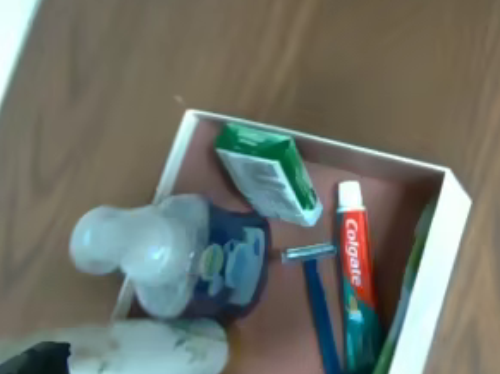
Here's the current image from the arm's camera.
### Pushing the toothpaste tube at pixel column 354, row 254 in a straight line until it touches the bottle at pixel column 188, row 247: which way does the toothpaste tube at pixel column 354, row 254 travel in the camera's view, right or left?
left

### Suppose each object is pasted where the other one was. Is the bottle at pixel column 188, row 247 now to the left or right of the toothpaste tube at pixel column 354, row 254?
right

